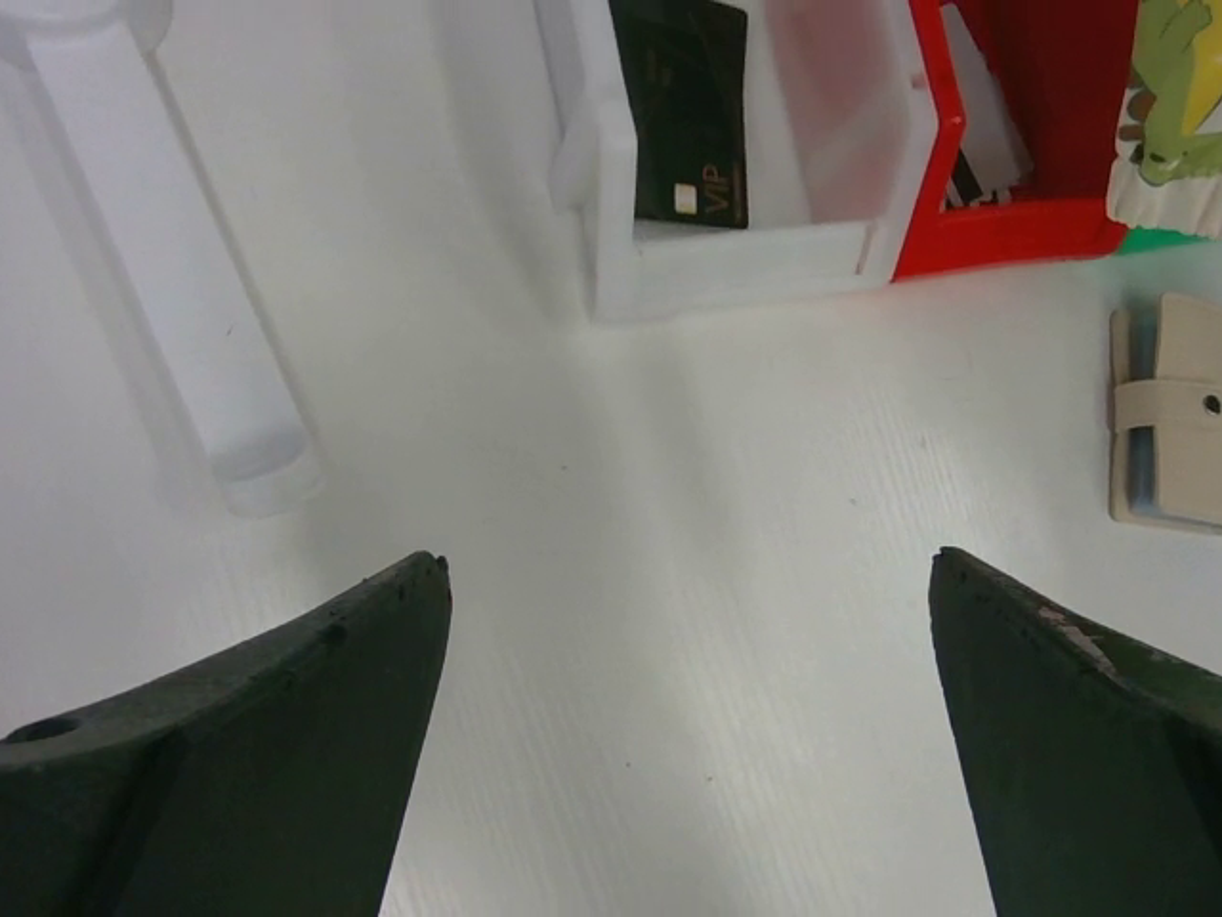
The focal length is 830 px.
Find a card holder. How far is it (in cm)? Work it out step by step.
Position in the image: (1180, 342)
Edges: (1183, 297), (1183, 530)
Apparent span = 530 - 297 = 233 px
True span ≈ 10.8 cm
Distance = focal length · true span / apparent span = 830 · 10.8 / 233 = 38.5 cm
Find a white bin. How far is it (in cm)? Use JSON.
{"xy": [837, 94], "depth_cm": 32.3}
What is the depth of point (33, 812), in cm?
5.5
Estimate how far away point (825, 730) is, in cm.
32.2
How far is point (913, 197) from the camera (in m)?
0.30
